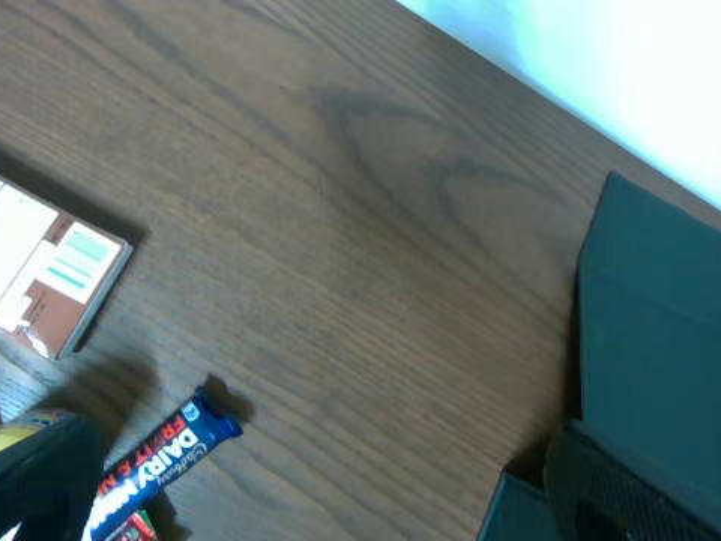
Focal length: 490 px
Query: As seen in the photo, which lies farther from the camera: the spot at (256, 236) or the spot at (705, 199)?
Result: the spot at (705, 199)
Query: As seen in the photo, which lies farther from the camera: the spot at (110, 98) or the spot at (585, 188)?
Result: the spot at (585, 188)
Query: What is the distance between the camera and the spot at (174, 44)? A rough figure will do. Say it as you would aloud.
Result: thirty-two centimetres
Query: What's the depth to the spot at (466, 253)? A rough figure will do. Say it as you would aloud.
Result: thirty-six centimetres
